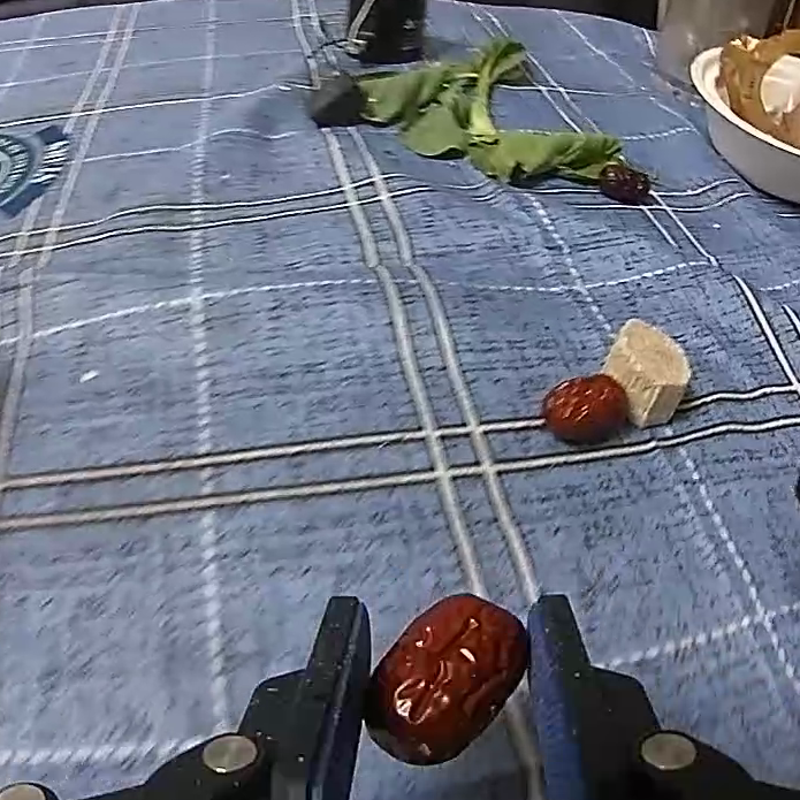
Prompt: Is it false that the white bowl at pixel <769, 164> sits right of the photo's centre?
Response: no

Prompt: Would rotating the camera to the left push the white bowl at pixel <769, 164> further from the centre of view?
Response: yes

